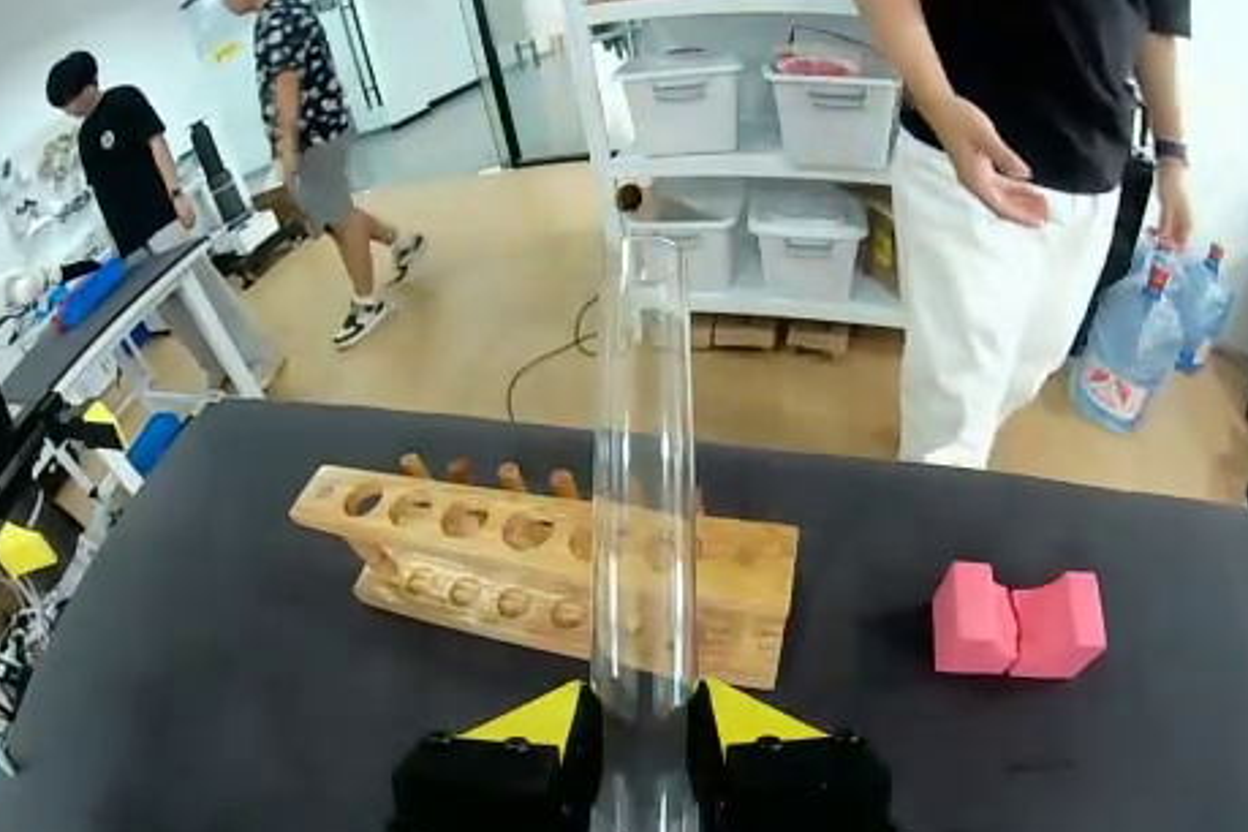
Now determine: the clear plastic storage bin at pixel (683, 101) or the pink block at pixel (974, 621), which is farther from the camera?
My answer is the clear plastic storage bin.
